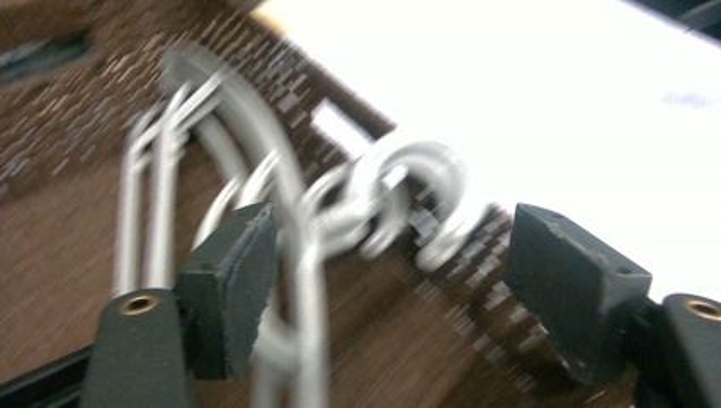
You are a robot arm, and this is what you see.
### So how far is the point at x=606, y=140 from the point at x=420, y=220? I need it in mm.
Approx. 299 millimeters

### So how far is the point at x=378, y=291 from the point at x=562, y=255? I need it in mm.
Approx. 197 millimeters

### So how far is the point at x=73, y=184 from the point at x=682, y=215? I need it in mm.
Approx. 536 millimeters

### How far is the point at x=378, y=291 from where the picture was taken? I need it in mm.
Approx. 267 millimeters

